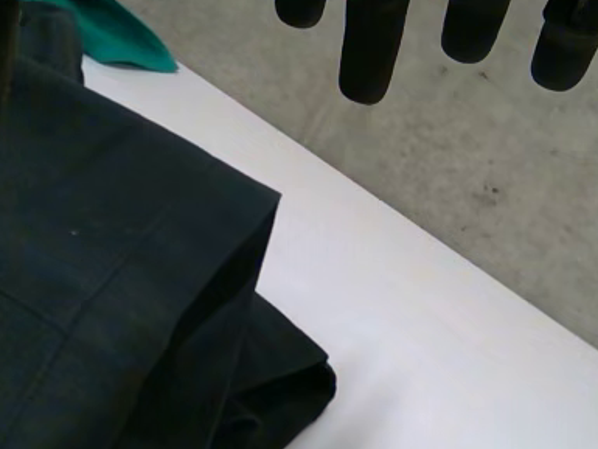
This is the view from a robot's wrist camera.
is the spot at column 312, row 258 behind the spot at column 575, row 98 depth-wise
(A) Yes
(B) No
B
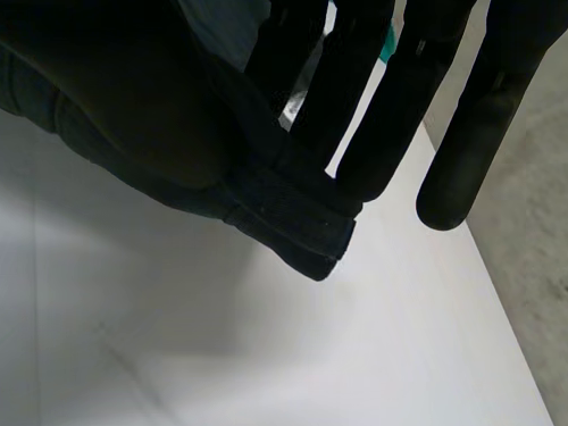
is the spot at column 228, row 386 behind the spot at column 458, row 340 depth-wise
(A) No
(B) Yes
A
